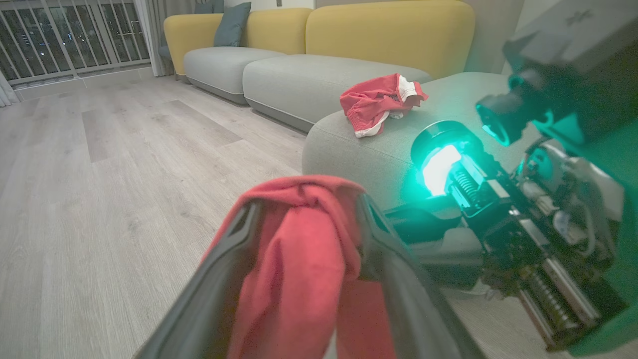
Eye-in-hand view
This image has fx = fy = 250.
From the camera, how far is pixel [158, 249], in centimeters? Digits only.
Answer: 76.8
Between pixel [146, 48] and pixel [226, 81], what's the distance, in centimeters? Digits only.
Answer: 257.9
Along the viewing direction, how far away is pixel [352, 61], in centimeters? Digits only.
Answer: 148.1
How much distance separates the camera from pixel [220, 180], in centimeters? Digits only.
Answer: 110.3
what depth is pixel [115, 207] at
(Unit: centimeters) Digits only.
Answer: 95.3
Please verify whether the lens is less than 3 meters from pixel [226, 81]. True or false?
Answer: True.
